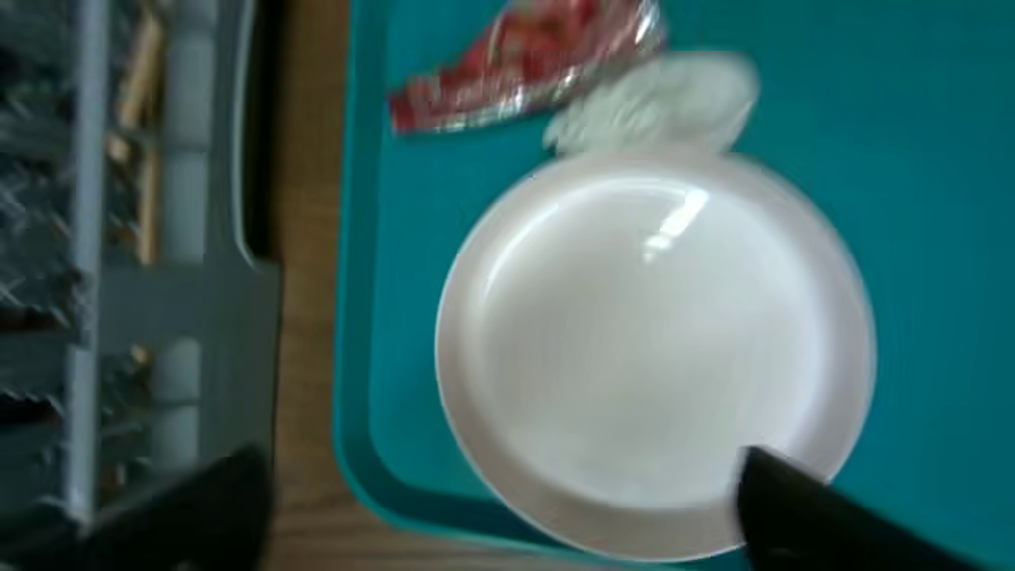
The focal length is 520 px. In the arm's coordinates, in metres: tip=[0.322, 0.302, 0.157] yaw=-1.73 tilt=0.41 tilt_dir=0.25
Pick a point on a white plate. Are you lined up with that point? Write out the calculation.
White plate: at (657, 322)
Spot straight below the gripper: (559, 339)
Error right in the picture ≈ 0.045 m
Error up in the picture ≈ 0.009 m
Picture right, in the arm's axes = (cos(yaw), sin(yaw)) = (cos(-1.73), sin(-1.73)) = (-0.159, -0.987)
Picture up, in the arm's axes = (-sin(yaw), cos(yaw)) = (0.987, -0.159)
Move = error right * picture right + error up * picture up = 0.045 * (-0.159, -0.987) + 0.009 * (0.987, -0.159) = (0.002, -0.046) m
Goal = tip + move = (0.322, 0.302) + (0.002, -0.046) = (0.324, 0.256) m
Distance to move = sqrt(0.002^2 + (-0.046)^2) = 0.046 m
Lined up (within 0.02 m)? 0.046 >= 0.02, so no
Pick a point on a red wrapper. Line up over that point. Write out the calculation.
Red wrapper: at (559, 45)
Spot straight below the gripper: (559, 339)
Error right in the picture ≈ -0.001 m
Error up in the picture ≈ 0.134 m
Picture right, in the arm's axes = (cos(yaw), sin(yaw)) = (cos(-1.73), sin(-1.73)) = (-0.159, -0.987)
Picture up, in the arm's axes = (-sin(yaw), cos(yaw)) = (0.987, -0.159)
Move = error right * picture right + error up * picture up = -0.001 * (-0.159, -0.987) + 0.134 * (0.987, -0.159) = (0.132, -0.020) m
Goal = tip + move = (0.322, 0.302) + (0.132, -0.020) = (0.454, 0.282) m
Distance to move = sqrt(0.132^2 + (-0.020)^2) = 0.134 m
Lined up to begin with (within 0.02 m)? 0.134 >= 0.02, so no
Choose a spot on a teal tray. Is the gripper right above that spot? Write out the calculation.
Teal tray: at (882, 126)
Spot straight below the gripper: (559, 339)
Error right in the picture ≈ 0.141 m
Error up in the picture ≈ 0.099 m
Picture right, in the arm's axes = (cos(yaw), sin(yaw)) = (cos(-1.73), sin(-1.73)) = (-0.159, -0.987)
Picture up, in the arm's axes = (-sin(yaw), cos(yaw)) = (0.987, -0.159)
Move = error right * picture right + error up * picture up = 0.141 * (-0.159, -0.987) + 0.099 * (0.987, -0.159) = (0.075, -0.155) m
Goal = tip + move = (0.322, 0.302) + (0.075, -0.155) = (0.397, 0.147) m
Distance to move = sqrt(0.075^2 + (-0.155)^2) = 0.172 m
Lined up (within 0.02 m)? 0.172 >= 0.02, so no
